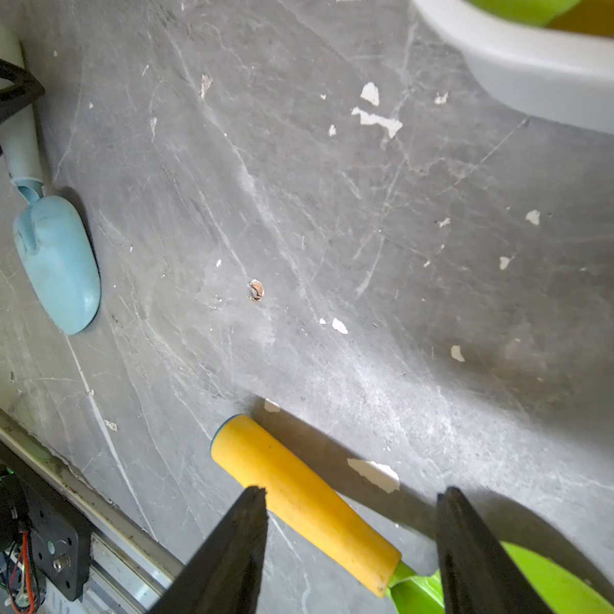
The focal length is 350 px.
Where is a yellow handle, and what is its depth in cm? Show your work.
Position in the image: (251, 455)
Opposite edges: (220, 428), (390, 576)
Size in the image = √((390 - 220)² + (576 - 428)²) = 225 px
True size ≈ 9.7 cm
Depth = focal length · true size / size in the image = 350 · 9.7 / 225 = 15.1 cm
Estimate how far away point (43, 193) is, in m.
0.25
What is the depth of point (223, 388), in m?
0.20
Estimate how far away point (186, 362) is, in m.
0.21
